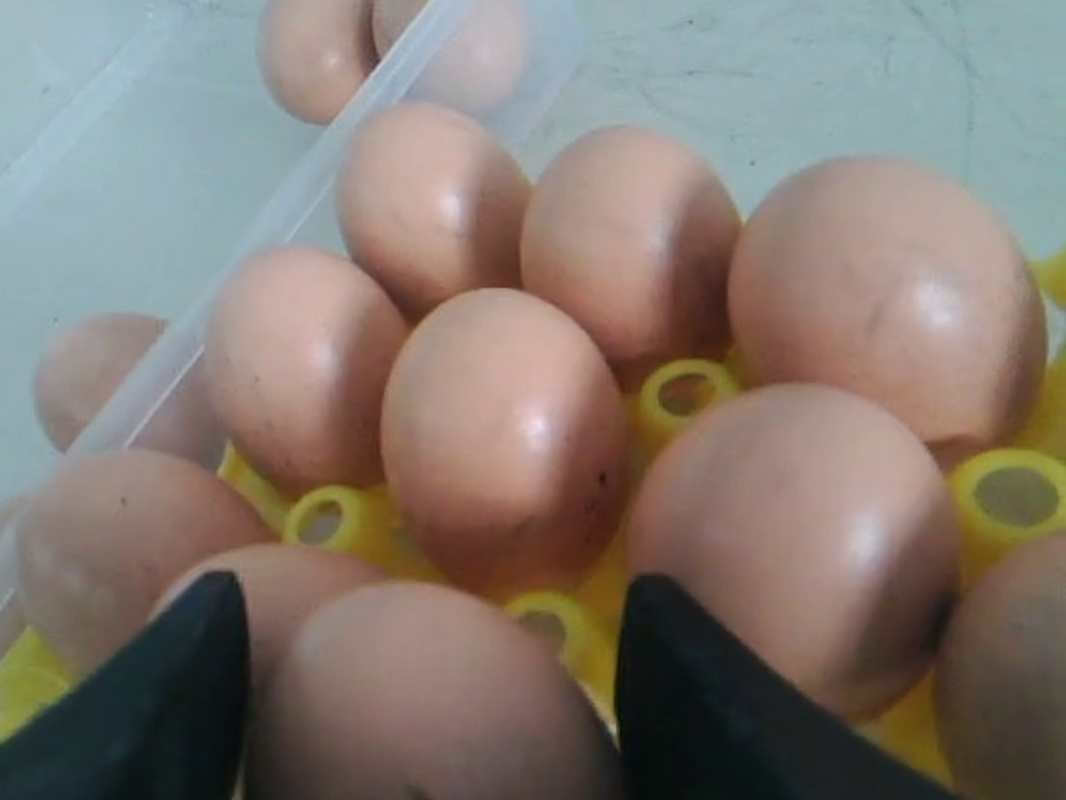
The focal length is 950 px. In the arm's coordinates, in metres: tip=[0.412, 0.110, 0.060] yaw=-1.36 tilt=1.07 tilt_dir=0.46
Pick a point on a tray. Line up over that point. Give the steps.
Tray: pixel (323, 520)
Where the gripper would land: (440, 641)
Offset right in the picture ≈ -0.031 m
Offset up in the picture ≈ 0.035 m
Picture right, in the arm's axes = (cos(yaw), sin(yaw)) = (cos(-1.36), sin(-1.36)) = (0.209, -0.978)
Picture up, in the arm's axes = (-sin(yaw), cos(yaw)) = (0.978, 0.209)
Move = offset right · picture right + offset up · picture up = -0.031 · (0.209, -0.978) + 0.035 · (0.978, 0.209) = (0.028, 0.038) m
Goal = tip + move = (0.412, 0.110) + (0.028, 0.038) = (0.440, 0.148) m
Length of the move = √(0.028² + 0.038²) = 0.047 m
Already lined up (within 0.02 m)? 0.047 ≥ 0.02, so no
